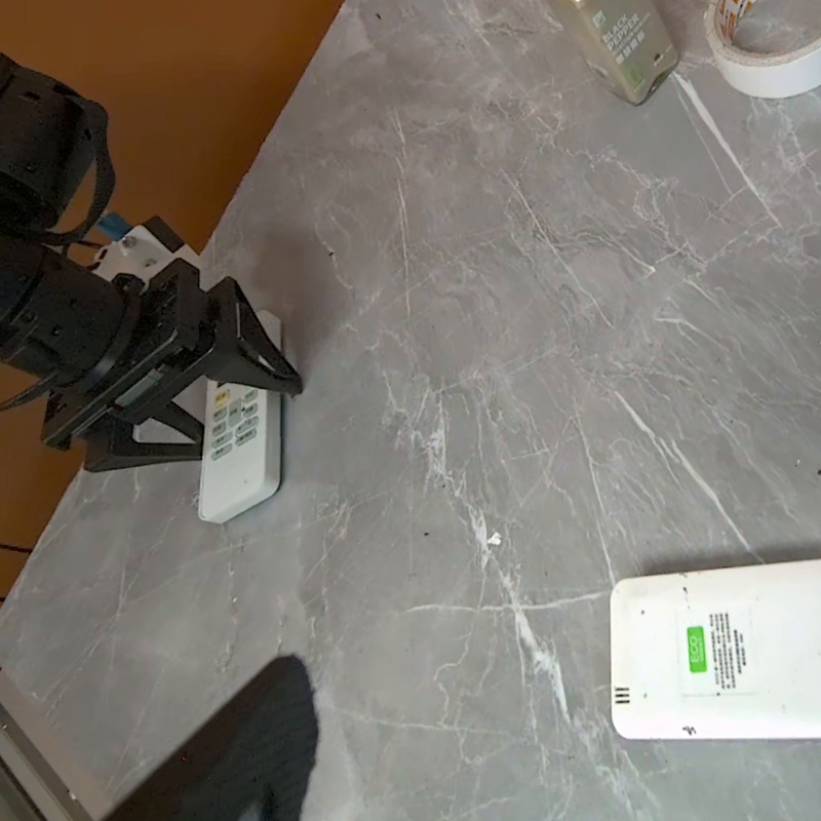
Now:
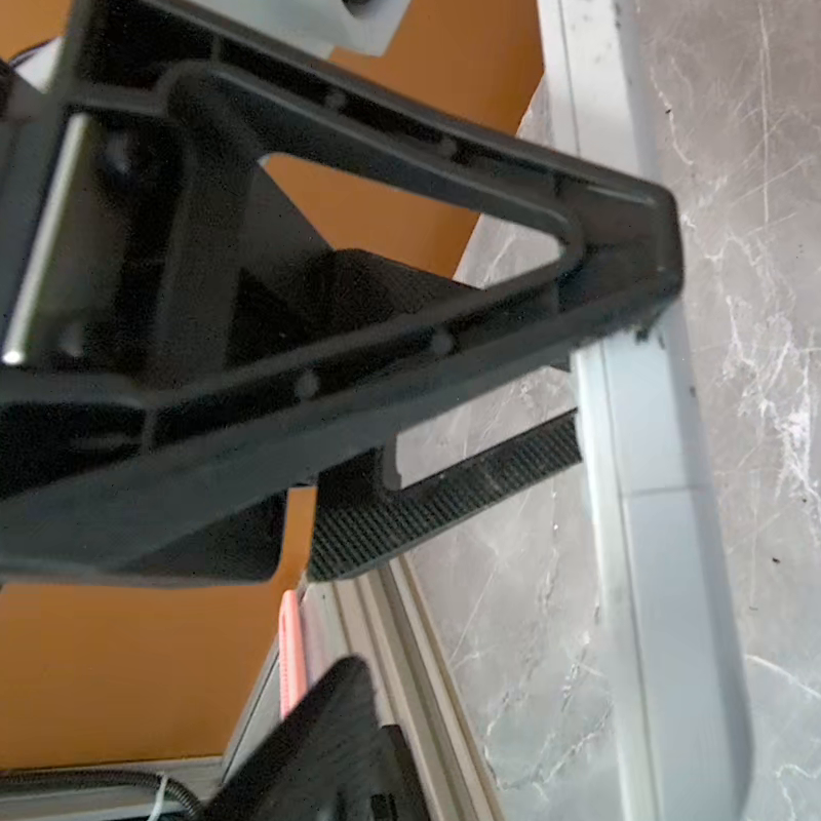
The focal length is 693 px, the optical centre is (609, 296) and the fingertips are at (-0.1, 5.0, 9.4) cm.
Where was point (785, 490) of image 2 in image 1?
[431, 484]
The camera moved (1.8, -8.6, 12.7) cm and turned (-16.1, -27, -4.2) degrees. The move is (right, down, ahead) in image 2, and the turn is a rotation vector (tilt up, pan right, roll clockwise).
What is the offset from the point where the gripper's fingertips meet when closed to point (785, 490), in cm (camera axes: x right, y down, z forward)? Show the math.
Same point in image 1: (431, 484)
Lens distortion: small
Without the rotation = (431, 484) rotated by (16.1, 27, 4.2) degrees = (760, 280)
Shift in y = 280 - 490 = -210 px
Pixels from centre = 280 - 296 = -16 px
Depth = (focal length * move down - pixels from centre * move ahead) / shift = (693 * (-8.6) - (-16) * 12.7) / (-210) = (-5959.8 - (-203.2)) / (-210) = -5756.6 / (-210) = 27.4 cm
Right of the camera ≈ 7.0 cm
Down from the camera ≈ 7.2 cm
Offset = (right, down, depth) - fingertips = (7.0, 7.2, 27.4) - (-0.1, 5.0, 9.4) = (7.1, 2.2, 18.0) cm
Between the fingers? no
